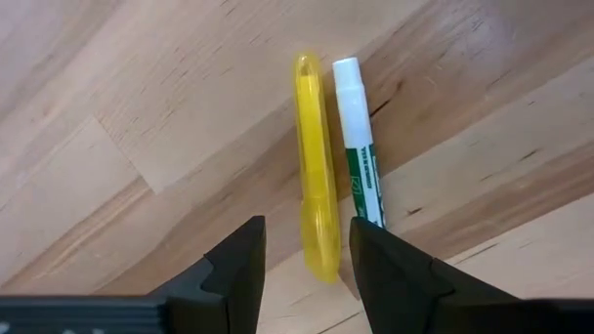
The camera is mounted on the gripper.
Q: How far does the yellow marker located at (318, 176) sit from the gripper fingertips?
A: 2.1 cm.
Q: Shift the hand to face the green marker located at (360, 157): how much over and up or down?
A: Shift 1.7 cm to the right and 2.4 cm up.
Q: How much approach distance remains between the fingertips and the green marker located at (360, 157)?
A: Approx. 1.2 cm.
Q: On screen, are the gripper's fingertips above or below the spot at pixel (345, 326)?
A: The gripper's fingertips appear above the spot at pixel (345, 326) in the photo.
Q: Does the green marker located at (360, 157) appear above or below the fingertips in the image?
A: The green marker located at (360, 157) appears above the fingertips in the image.
